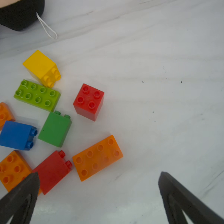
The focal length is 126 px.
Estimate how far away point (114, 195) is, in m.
0.17
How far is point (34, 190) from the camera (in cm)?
9.0
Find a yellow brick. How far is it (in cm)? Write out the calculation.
Pixel: (42, 67)
Edge pixels: (35, 77), (51, 60)
Span in the image = sqrt((51 - 35)^2 + (77 - 60)^2) = 23 px
Actual span: about 3.4 cm
Depth = focal length * actual span / span in the image = 126 * 3.4 / 23 = 18.6 cm
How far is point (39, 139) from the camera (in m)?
0.18
